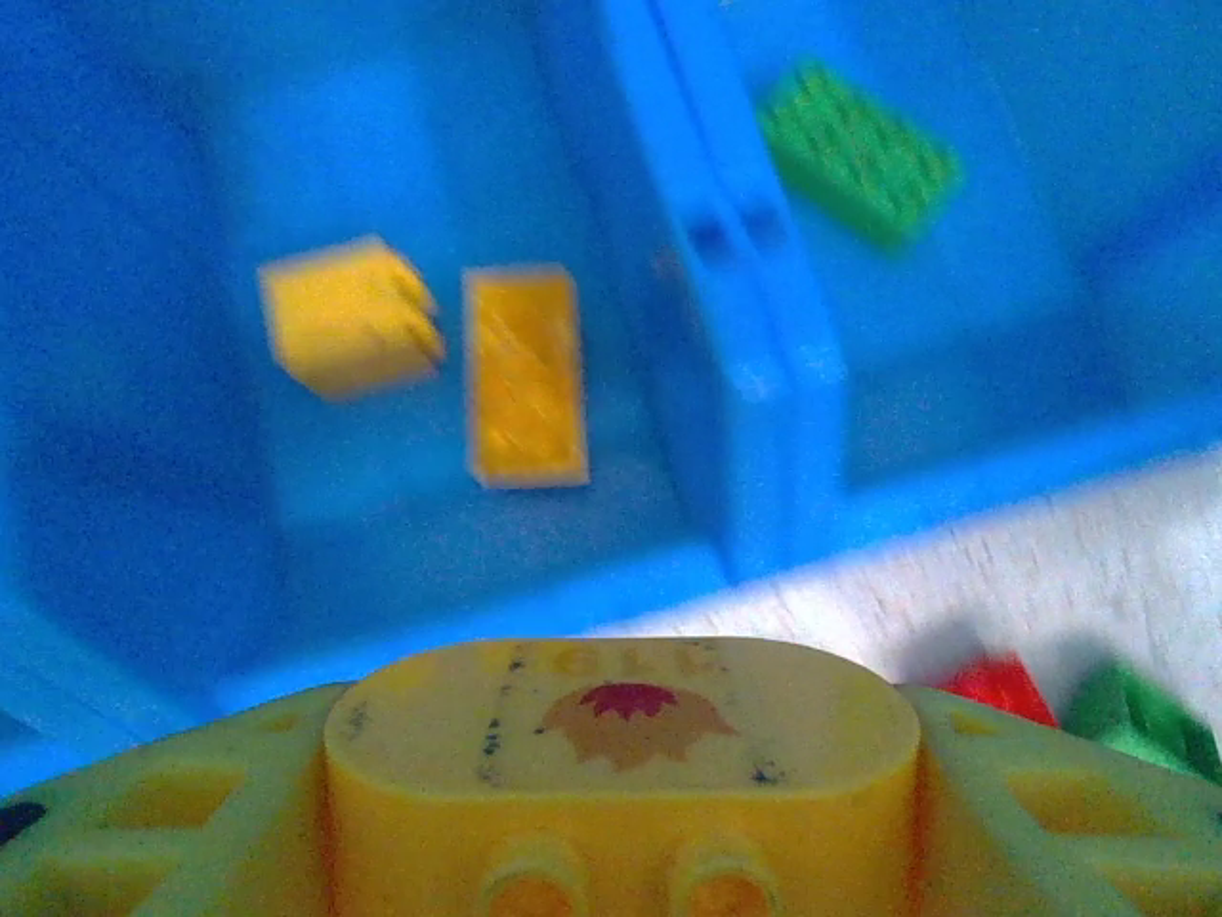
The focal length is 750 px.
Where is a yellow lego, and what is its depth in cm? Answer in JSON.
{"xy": [350, 306], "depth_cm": 21.9}
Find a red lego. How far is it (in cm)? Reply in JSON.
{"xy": [999, 682], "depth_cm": 20.9}
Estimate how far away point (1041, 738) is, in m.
0.075
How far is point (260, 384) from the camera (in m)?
0.248
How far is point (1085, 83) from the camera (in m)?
0.226
